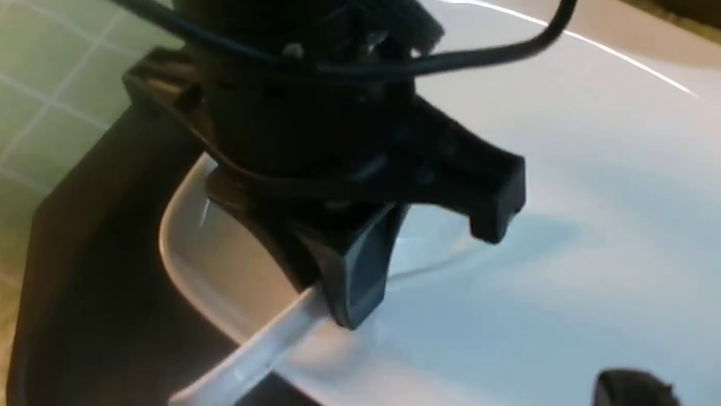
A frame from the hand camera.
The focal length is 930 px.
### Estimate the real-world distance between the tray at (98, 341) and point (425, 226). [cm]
Approximately 14.0 cm.

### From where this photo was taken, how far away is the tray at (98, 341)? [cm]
Depth: 36.4 cm.

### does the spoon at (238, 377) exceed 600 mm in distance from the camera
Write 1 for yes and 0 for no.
0

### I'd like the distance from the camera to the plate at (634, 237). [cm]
Estimated at 39.7 cm.

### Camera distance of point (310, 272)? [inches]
The depth is 12.7 in.

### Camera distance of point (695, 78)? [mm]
It's 436 mm away.

